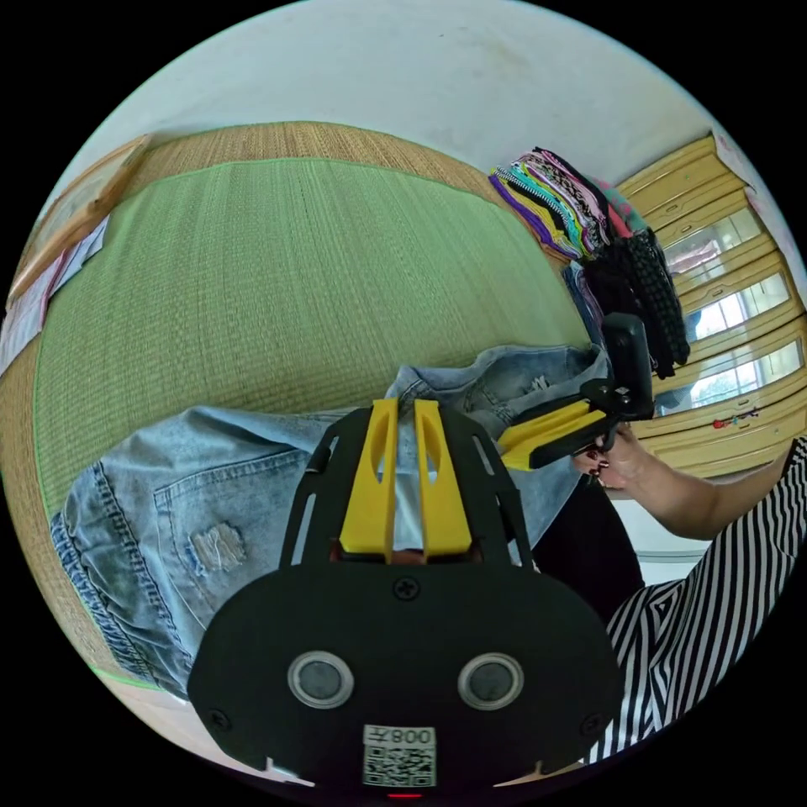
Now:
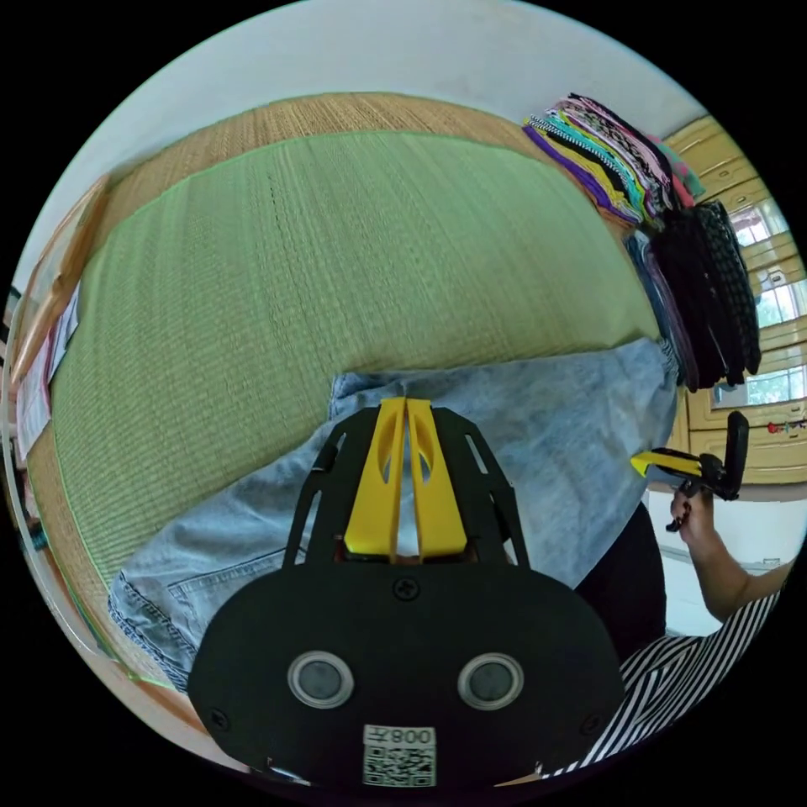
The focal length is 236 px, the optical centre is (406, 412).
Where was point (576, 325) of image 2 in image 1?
[517, 327]
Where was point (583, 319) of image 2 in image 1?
[523, 324]
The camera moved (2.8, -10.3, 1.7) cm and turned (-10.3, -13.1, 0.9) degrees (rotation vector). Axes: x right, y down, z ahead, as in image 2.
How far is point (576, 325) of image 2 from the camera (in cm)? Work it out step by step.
In image 1: (517, 327)
Lens distortion: too large to triangulate
Depth by eye ~ 31.5 cm
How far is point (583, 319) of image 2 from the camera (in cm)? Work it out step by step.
In image 1: (523, 324)
Lens distortion: too large to triangulate
Depth by eye ~ 32.2 cm
